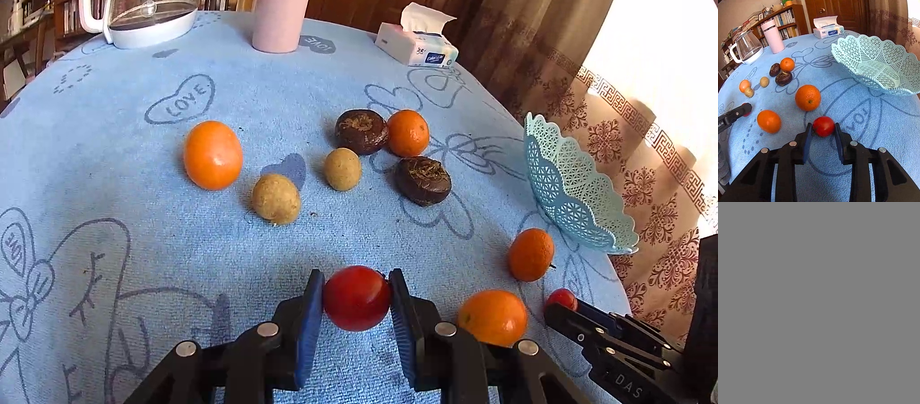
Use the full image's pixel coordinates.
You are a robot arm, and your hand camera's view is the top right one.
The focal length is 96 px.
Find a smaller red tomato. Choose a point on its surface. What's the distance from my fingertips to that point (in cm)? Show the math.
Where the fingertips would meet: at (823, 128), depth ≈ 12.9 cm
Smaller red tomato: at (824, 126), depth ≈ 11.1 cm
Ahead = object depth − fingertip depth = 11.1 − 12.9 = -1.8 cm
Right of the fingertips ≈ 0.1 cm
Down from the fingertips ≈ -0.7 cm
Total distance = √(ahead² + right² + down²) = √((-1.8)² + 0.1² + (-0.7)²) = 1.9 cm
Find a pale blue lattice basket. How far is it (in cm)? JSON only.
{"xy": [882, 65], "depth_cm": 19.1}
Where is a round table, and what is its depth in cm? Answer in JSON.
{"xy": [893, 132], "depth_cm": 10.2}
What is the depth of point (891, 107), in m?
0.13
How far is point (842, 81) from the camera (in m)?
0.18
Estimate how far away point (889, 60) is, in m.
0.19
